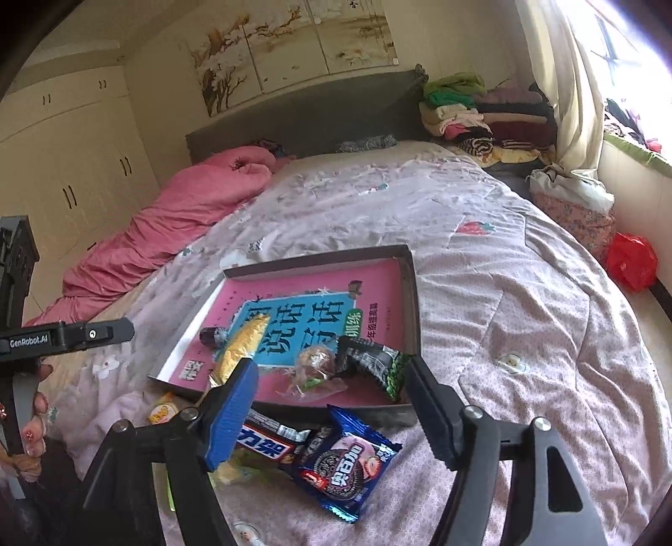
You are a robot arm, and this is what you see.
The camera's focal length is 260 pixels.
- What distance is the dark bar at (269,440) from the camera at?
- 15.7 centimeters
- How far away does the yellow bar at (239,348) sit from the point where this was shot?
- 26.1 centimeters
- Camera-wise, the shallow dark box at (414,294) or the black packet at (372,363), which is closer?
- the black packet
- How far from the camera would you say the blue Oreo packet at (346,466) is?
- 14.7 centimeters
- Report the depth value at the surface at (372,273).
- 33.8 centimeters
